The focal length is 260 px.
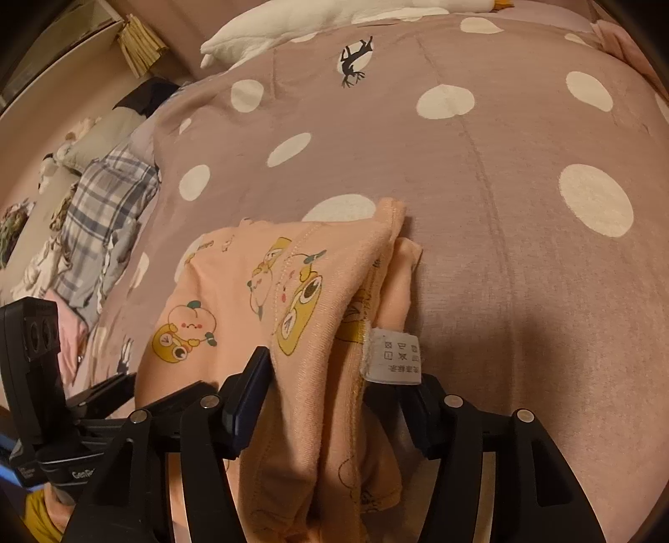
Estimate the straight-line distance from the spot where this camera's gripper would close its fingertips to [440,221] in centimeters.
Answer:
9.8

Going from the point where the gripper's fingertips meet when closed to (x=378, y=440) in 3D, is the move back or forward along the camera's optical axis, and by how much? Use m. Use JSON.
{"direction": "back", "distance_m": 0.042}

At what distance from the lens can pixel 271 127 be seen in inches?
13.06

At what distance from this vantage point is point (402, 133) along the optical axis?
0.210 meters

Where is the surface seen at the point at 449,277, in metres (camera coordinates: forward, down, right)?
(0.123, -0.006, 0.059)

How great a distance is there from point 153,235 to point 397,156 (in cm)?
41.8

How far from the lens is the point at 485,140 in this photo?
0.525ft

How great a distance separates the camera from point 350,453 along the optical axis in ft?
0.232

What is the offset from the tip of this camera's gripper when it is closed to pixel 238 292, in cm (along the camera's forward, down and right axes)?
(3.0, -3.4, -6.3)

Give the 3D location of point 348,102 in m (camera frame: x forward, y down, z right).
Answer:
(0.271, -0.239, 0.018)

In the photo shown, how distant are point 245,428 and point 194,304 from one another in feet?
0.396

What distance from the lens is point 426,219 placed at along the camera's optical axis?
0.145m

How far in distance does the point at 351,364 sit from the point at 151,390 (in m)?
0.139

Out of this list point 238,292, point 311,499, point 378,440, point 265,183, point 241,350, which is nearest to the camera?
point 311,499

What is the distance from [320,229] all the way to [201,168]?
1.225 ft

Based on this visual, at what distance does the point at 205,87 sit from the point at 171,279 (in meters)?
0.384

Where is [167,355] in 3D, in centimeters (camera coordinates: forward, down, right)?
(14.1, 4.5, -11.0)

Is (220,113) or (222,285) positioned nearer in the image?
(222,285)

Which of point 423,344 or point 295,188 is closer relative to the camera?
point 423,344

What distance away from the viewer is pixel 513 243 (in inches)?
4.45

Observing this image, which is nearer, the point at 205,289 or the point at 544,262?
the point at 544,262

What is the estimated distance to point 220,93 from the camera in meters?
0.330

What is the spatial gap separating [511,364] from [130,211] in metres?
0.904

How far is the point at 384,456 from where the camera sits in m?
0.084

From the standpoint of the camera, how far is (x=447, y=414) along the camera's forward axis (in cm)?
6.8

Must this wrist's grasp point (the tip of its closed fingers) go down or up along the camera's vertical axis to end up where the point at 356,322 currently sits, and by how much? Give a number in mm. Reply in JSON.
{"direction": "up", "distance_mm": 24}

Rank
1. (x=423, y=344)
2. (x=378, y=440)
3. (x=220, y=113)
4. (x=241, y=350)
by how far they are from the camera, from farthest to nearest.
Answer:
(x=220, y=113) > (x=241, y=350) > (x=423, y=344) > (x=378, y=440)
